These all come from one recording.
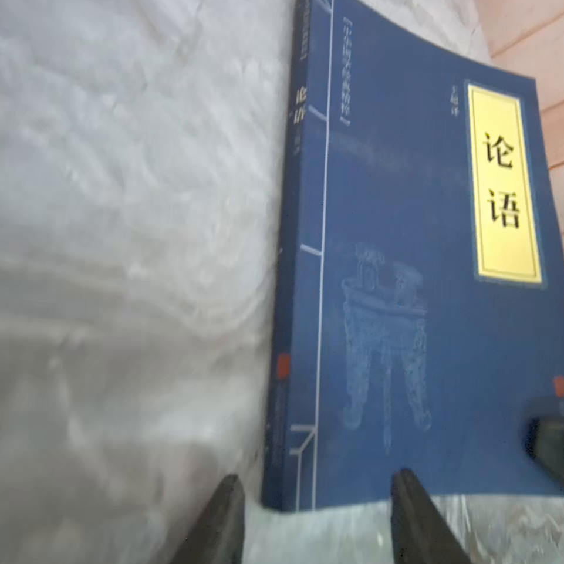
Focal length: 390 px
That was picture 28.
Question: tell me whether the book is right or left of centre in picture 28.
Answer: Right.

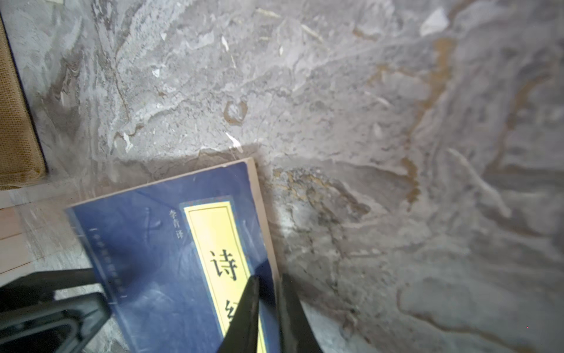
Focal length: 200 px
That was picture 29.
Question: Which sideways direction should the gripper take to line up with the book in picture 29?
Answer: Left.

